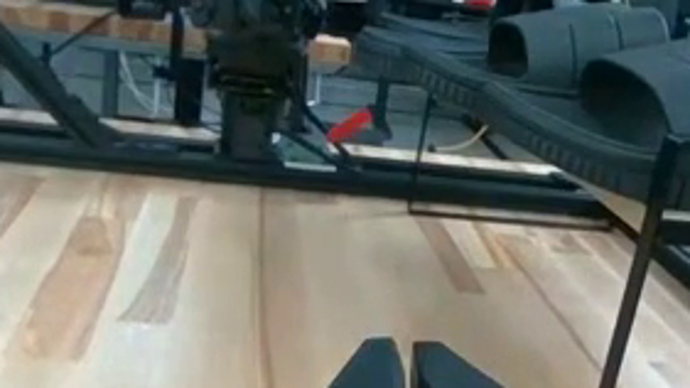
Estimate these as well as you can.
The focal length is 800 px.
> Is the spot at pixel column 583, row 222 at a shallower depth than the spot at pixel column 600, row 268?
No
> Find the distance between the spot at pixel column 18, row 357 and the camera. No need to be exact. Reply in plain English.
I'd estimate 429 millimetres.
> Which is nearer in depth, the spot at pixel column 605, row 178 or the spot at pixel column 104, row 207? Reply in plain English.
The spot at pixel column 605, row 178, I think.
